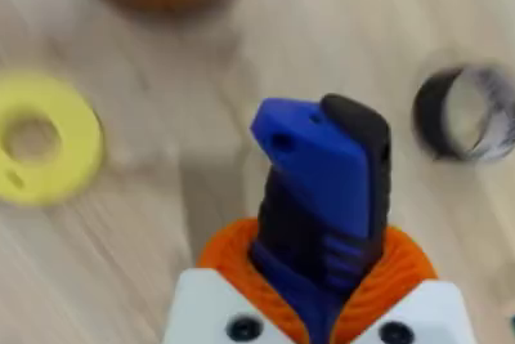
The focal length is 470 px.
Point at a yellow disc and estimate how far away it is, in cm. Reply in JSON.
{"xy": [10, 97], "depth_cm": 31.1}
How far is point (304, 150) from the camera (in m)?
0.148
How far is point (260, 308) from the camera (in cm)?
13.0
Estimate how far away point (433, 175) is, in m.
0.443
